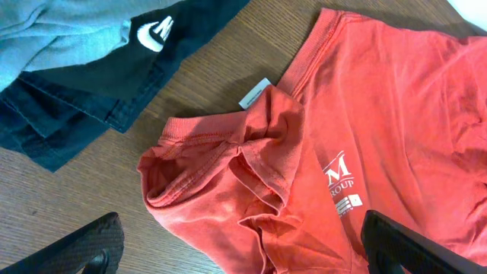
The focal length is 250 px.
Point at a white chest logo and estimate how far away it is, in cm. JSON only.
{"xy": [161, 30], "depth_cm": 14.9}
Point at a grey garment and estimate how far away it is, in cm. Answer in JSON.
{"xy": [59, 33], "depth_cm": 11.4}
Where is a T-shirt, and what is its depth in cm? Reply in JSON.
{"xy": [355, 140], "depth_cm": 25.3}
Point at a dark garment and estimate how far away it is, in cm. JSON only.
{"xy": [56, 116], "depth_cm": 15.5}
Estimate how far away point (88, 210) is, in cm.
19.3
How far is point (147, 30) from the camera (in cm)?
14.4
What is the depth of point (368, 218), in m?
0.092
